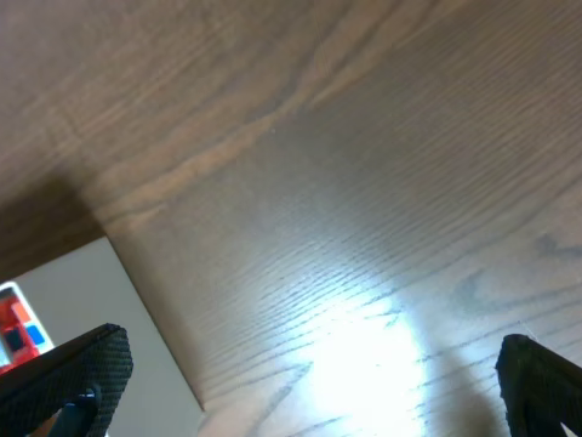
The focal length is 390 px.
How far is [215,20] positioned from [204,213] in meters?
0.15

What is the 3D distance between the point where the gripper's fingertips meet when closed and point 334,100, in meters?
0.24

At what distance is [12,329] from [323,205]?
0.834ft

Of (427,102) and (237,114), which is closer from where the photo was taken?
(427,102)

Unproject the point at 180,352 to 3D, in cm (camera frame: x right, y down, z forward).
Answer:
(-9.9, 12.1, 35.9)

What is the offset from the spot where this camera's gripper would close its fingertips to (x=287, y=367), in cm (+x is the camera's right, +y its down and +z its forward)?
(-0.7, 9.7, 25.4)

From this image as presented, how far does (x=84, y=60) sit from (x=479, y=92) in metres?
0.30

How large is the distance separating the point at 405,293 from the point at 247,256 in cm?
13.4

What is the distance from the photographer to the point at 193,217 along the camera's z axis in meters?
0.33

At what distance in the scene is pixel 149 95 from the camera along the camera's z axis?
31.2cm

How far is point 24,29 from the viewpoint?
313 mm

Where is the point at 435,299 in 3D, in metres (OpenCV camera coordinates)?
(0.119, 0.066, 0.317)

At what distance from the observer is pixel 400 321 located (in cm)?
32.6

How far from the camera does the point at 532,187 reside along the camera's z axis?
288mm

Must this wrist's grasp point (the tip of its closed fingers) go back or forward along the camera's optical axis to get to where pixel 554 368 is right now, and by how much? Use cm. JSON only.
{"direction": "back", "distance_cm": 2.4}

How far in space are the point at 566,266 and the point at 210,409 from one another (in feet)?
1.09

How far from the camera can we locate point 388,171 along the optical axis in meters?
0.30

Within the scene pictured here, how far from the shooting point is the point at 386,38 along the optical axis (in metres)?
0.28

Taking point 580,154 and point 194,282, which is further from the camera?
point 194,282

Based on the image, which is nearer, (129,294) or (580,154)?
(580,154)

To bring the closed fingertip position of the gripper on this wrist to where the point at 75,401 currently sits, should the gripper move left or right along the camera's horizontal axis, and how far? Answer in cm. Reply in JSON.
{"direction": "left", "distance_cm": 4.8}

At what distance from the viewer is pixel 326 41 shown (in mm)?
286

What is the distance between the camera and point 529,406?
0.263 ft

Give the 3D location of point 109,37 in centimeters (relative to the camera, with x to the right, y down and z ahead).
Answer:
(-13.8, -13.9, 30.6)

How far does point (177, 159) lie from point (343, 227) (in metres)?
0.14
